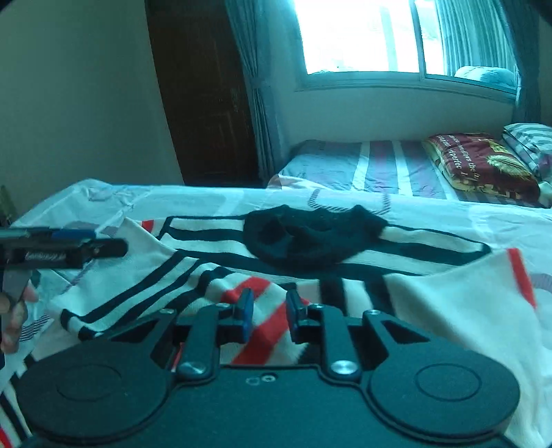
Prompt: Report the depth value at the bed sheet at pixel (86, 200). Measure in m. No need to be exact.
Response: 0.57 m

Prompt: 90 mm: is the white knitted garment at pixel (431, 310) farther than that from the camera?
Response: Yes

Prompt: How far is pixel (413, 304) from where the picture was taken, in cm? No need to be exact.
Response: 17 cm

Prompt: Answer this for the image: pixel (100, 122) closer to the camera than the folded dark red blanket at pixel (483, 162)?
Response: No

